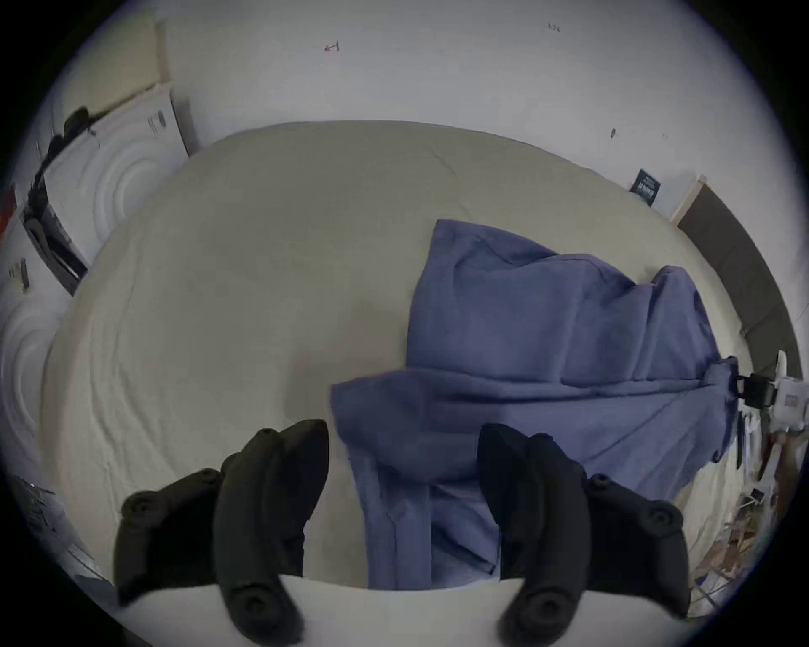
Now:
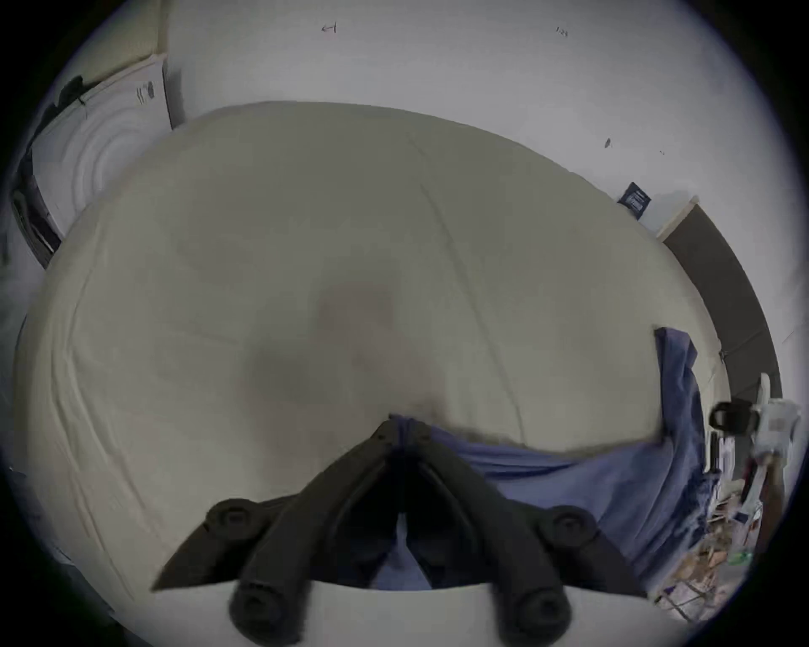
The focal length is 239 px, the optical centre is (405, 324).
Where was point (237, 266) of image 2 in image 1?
[301, 286]
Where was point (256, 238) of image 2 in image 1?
[316, 256]
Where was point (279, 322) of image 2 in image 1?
[362, 339]
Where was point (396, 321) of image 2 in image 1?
[476, 329]
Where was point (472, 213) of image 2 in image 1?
[514, 220]
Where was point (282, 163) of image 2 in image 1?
[320, 181]
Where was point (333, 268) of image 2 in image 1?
[405, 283]
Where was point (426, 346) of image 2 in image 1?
[506, 350]
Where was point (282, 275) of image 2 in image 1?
[355, 292]
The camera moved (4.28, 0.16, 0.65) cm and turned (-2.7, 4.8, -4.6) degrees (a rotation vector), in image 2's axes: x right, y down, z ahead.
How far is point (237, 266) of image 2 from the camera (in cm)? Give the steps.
Same point in image 1: (301, 286)
Lens distortion: too large to triangulate
Depth by eye ≈ 15.7 cm
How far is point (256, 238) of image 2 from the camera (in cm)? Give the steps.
Same point in image 1: (316, 256)
Lens distortion: too large to triangulate
Depth by eye ≈ 17.3 cm
